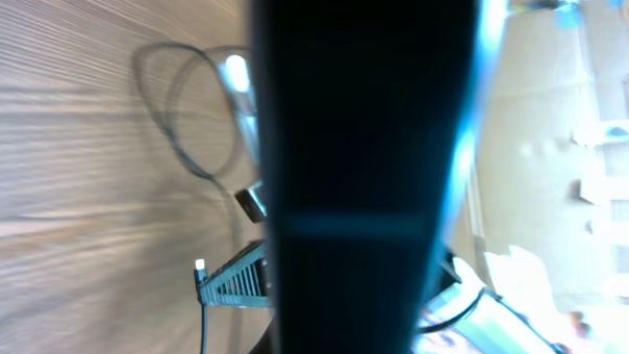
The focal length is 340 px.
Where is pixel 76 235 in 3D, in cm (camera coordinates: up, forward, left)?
(-5.5, 31.4, 22.1)

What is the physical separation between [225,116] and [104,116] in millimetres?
239

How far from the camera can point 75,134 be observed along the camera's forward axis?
1.064 feet

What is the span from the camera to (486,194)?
96.3cm

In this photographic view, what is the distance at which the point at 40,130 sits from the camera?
11.63 inches

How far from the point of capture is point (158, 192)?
41.9 centimetres

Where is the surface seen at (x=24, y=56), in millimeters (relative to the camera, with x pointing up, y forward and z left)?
(104, 290, 250)

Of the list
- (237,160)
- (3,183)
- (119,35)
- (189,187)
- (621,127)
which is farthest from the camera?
(621,127)

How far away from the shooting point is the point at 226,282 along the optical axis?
0.323 m

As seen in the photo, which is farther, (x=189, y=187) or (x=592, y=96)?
(x=592, y=96)

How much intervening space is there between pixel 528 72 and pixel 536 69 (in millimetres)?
21

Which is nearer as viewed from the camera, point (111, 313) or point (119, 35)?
point (111, 313)

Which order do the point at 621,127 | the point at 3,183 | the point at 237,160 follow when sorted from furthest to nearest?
the point at 621,127
the point at 237,160
the point at 3,183

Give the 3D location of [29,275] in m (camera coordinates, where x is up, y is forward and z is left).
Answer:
(-0.080, 0.275, 0.231)

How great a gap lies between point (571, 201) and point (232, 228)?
2.914ft

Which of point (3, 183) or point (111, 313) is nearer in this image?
point (3, 183)

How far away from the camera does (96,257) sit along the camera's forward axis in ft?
1.085

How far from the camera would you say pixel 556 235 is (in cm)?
91.0

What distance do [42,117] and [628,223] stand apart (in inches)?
47.21

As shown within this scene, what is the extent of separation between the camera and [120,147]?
0.371m

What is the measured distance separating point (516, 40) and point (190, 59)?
87.7 centimetres

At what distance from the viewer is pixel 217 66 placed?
577 millimetres

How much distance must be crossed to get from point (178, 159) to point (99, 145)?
0.383ft
